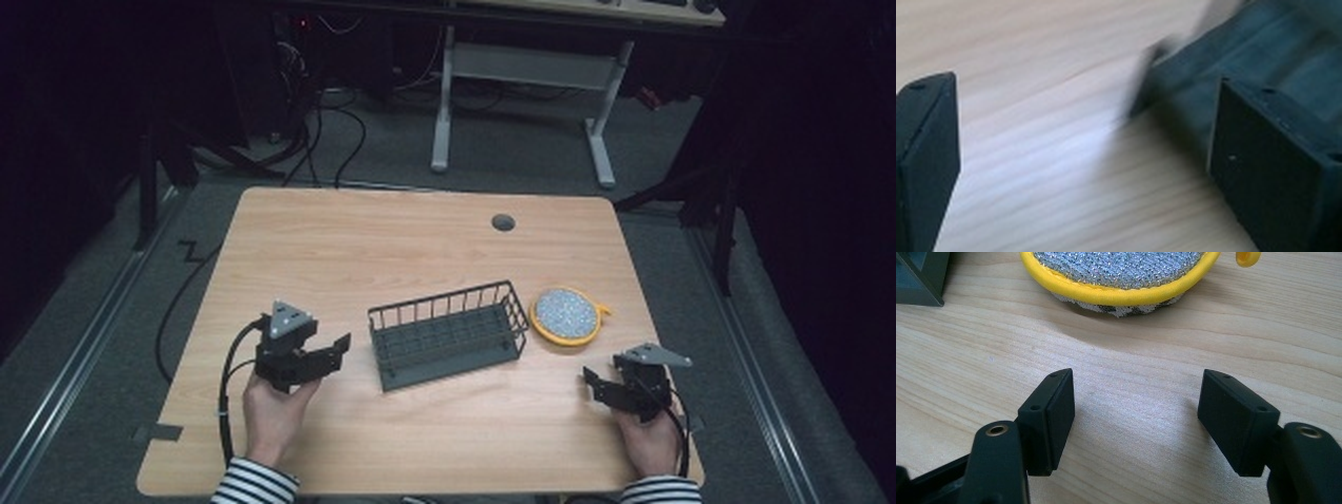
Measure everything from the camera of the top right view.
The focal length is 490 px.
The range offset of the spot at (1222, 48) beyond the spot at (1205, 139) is 3.4 cm.
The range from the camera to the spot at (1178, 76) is 22.5 cm.
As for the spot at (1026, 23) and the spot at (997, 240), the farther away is the spot at (1026, 23).
